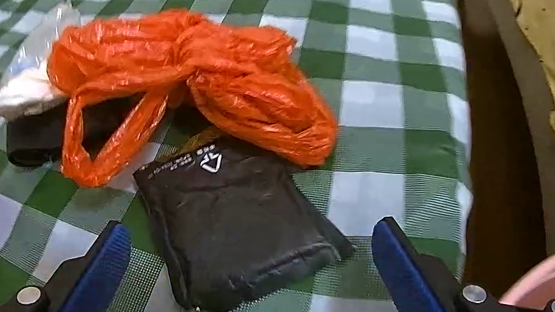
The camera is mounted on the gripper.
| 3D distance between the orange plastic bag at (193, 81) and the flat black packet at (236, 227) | 65 millimeters |
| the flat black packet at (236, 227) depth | 136 millimeters |
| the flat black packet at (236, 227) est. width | 64 millimeters |
